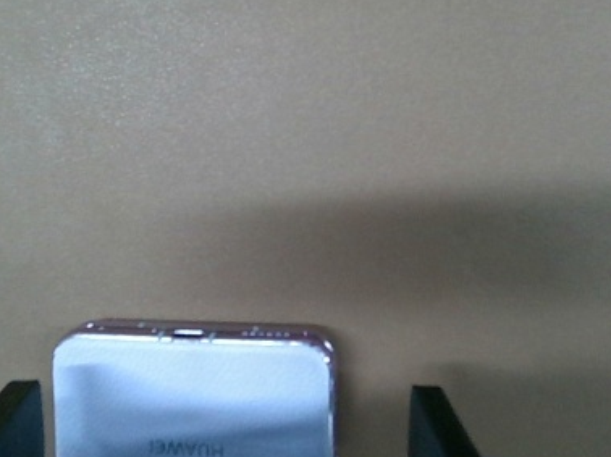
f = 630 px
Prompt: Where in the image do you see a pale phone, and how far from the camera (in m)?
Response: (193, 448), 0.162 m

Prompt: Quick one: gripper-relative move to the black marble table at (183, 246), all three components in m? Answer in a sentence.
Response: No black marble table in view, so I can't say.

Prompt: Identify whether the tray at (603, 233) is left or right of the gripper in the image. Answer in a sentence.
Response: I can't spot any tray.

